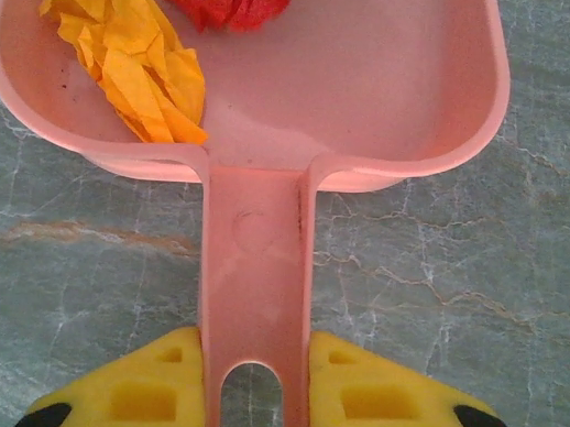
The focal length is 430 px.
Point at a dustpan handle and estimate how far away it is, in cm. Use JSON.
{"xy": [260, 212], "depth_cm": 10.1}
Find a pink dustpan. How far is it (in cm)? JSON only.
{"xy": [372, 88], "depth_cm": 14.4}
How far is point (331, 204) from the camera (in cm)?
13.7
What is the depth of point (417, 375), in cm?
6.9
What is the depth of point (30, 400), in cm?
11.9
